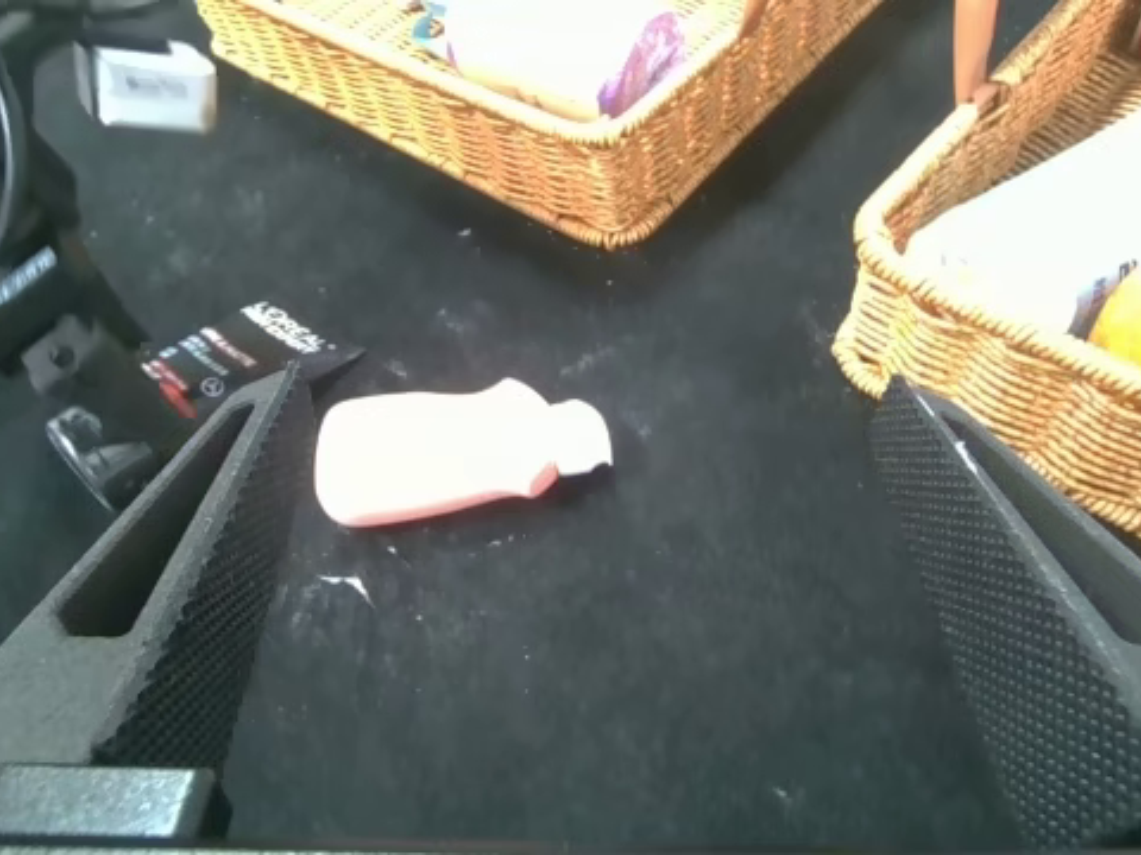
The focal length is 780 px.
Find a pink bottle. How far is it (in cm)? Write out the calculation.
Pixel: (443, 457)
Edges: (452, 395), (468, 506)
Size in the image = sqrt((468 - 452)^2 + (506 - 395)^2) = 112 px
True size: about 4.6 cm
Distance = focal length * true size / size in the image = 780 * 4.6 / 112 = 32.0 cm
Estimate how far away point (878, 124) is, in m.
0.379
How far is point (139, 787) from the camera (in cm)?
6.6
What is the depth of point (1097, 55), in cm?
34.8
